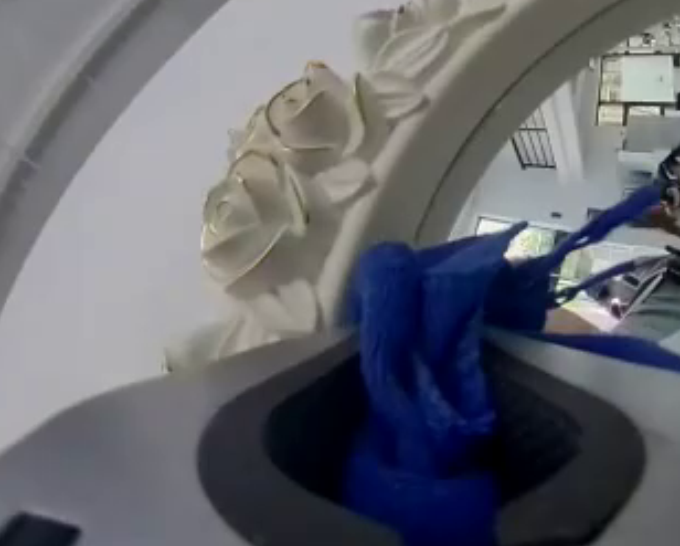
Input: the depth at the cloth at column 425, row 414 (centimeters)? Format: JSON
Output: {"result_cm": 9.1}
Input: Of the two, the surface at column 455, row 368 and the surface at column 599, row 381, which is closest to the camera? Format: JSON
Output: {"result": "surface at column 599, row 381"}
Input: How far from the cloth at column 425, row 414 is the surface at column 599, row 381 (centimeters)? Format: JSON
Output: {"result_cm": 4.5}
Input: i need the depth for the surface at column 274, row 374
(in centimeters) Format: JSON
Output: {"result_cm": 8.9}
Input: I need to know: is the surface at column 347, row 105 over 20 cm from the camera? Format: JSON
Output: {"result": false}
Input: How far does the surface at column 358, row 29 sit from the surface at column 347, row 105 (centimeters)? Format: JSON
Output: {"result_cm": 4.3}
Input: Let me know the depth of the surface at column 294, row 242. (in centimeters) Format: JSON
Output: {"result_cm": 11.4}
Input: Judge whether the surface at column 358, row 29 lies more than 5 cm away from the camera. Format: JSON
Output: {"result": true}
